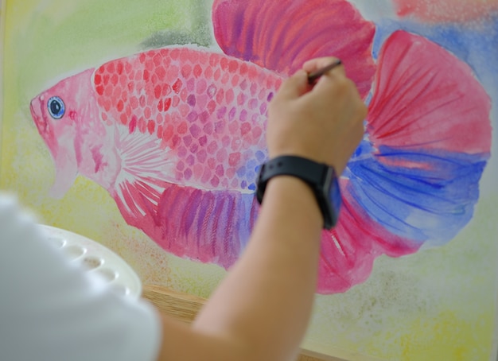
The width across the wristwatch at x=309, y=176 works out to 6.7cm.
The direct distance between the wristwatch at x=309, y=176 and the paintbrush at x=321, y=71 works out to 11.0cm.
